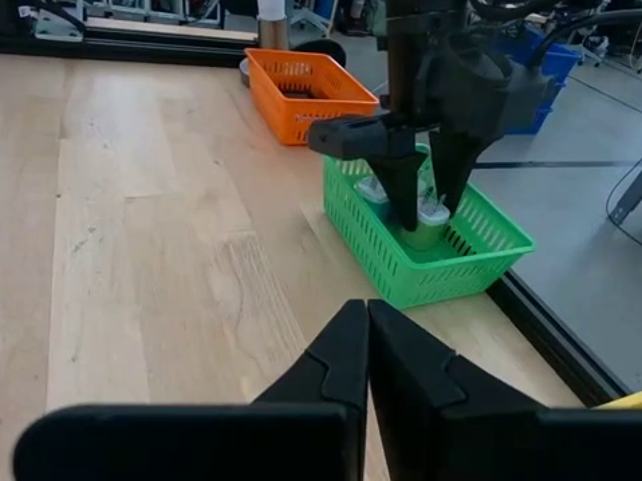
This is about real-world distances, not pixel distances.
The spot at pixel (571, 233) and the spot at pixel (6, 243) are 233.7 cm apart.
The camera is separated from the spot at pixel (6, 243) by 28.7 cm.
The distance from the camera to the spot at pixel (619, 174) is 281.9 cm.
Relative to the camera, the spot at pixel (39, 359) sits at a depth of 22.9 cm.
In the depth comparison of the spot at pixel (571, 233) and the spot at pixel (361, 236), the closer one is the spot at pixel (361, 236).
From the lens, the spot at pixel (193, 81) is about 55.9 cm away.
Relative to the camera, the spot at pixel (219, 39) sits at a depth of 65.3 cm.
